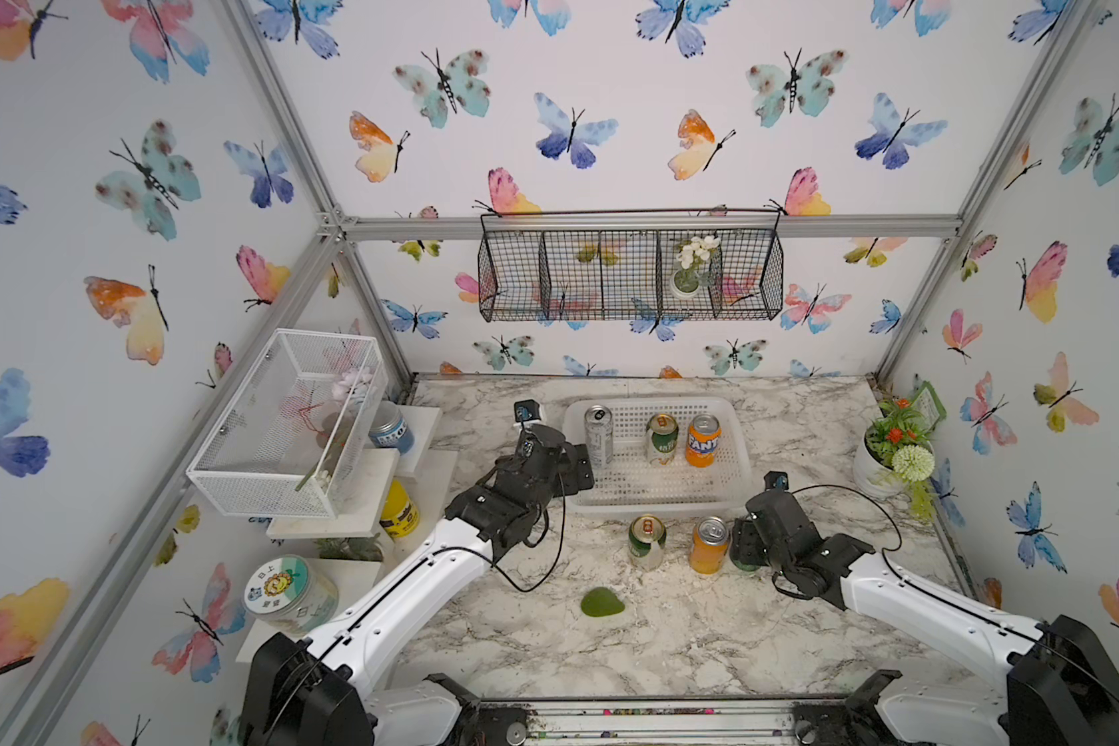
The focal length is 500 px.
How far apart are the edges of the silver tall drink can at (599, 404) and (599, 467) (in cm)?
14.1
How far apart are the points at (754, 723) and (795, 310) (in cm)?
81.2
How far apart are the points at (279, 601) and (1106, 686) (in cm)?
87.3
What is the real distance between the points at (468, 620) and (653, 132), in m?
0.897
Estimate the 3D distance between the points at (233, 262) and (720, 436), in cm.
85.9
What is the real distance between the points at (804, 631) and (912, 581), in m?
0.364
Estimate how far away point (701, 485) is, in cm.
103.4
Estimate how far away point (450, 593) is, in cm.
51.3
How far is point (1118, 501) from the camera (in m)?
0.664
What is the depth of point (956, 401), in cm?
100.9
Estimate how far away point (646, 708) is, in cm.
78.5
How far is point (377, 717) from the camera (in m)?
0.490
